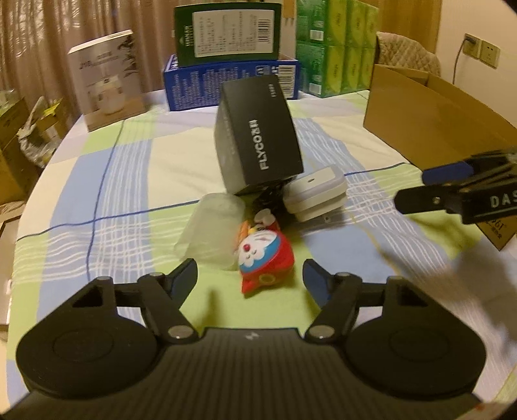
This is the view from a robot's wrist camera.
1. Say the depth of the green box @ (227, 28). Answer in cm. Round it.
Approximately 36 cm.
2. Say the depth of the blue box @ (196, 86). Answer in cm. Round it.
Approximately 42 cm.
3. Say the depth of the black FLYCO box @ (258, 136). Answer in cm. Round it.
Approximately 16 cm.
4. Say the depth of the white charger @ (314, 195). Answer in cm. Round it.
Approximately 22 cm.
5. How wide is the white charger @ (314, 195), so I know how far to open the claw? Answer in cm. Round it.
Around 6 cm, I'd say.
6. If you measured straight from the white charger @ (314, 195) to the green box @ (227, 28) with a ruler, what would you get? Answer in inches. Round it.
Just about 14 in.
